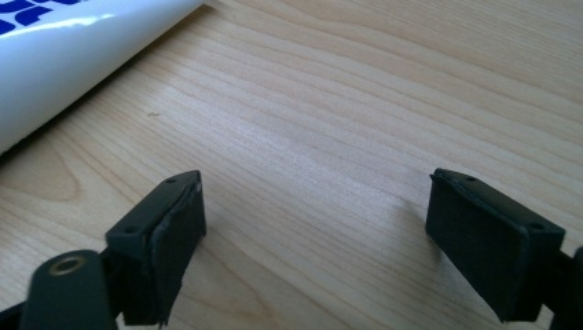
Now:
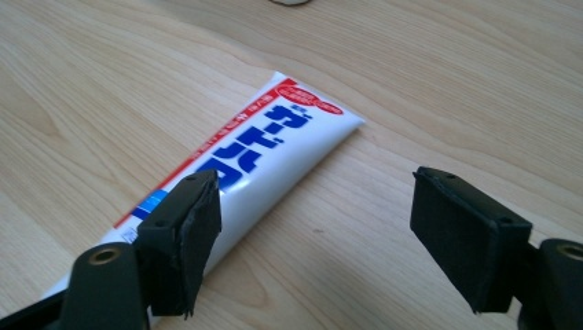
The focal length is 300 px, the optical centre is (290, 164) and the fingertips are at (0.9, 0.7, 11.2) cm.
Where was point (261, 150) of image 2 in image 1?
[54, 6]
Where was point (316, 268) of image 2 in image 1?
[146, 154]
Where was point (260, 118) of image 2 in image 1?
out of view
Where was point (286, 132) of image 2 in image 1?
out of view
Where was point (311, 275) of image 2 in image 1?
[138, 162]
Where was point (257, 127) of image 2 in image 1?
out of view
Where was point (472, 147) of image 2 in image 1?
[348, 20]
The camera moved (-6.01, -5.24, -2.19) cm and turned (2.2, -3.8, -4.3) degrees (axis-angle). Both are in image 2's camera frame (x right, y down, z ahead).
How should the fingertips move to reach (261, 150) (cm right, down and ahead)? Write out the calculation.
Same point in image 1: (54, 6)
Lens distortion: small
Without the rotation = (54, 6) rotated by (-2.2, 3.8, 4.3) degrees = (100, 12)
Shift in x = 100 - 261 = -161 px
Pixels from centre = 100 - 290 = -190 px
Depth = (focal length * move right - pixels from centre * move ahead) / shift = (300 * (-6.01) - (-190) * (-2.19)) / (-161) = (-1803 - 416.1) / (-161) = -2219.1 / (-161) = 13.8 cm
Right of the camera = (x - centre x) * depth / focal length = (261 - 290) * 13.8 / 300 = -1.3 cm
Down from the camera = (y - centre y) * depth / focal length = (150 - 164) * 13.8 / 300 = -0.6 cm
Offset = (right, down, depth) - fingertips = (-1.3, -0.6, 13.8) - (0.9, 0.7, 11.2) = (-2.2, -1.3, 2.6) cm
Between the fingers? no
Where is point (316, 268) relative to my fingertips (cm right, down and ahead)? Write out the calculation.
Same point in image 1: (146, 154)
Lens distortion: small
Without the rotation = (146, 154) rotated by (-2.2, 3.8, 4.3) degrees = (171, 156)
Shift in x = 171 - 316 = -145 px
Pixels from centre = 171 - 290 = -119 px
Depth = (focal length * move right - pixels from centre * move ahead) / shift = (300 * (-6.01) - (-119) * (-2.19)) / (-145) = (-1803 - 260.61) / (-145) = -2063.61 / (-145) = 14.2 cm
Right of the camera = (x - centre x) * depth / focal length = (316 - 290) * 14.2 / 300 = 1.2 cm
Down from the camera = (y - centre y) * depth / focal length = (268 - 164) * 14.2 / 300 = 4.9 cm
Offset = (right, down, depth) - fingertips = (1.2, 4.9, 14.2) - (0.9, 0.7, 11.2) = (0.3, 4.2, 3.0) cm
Between the fingers? no
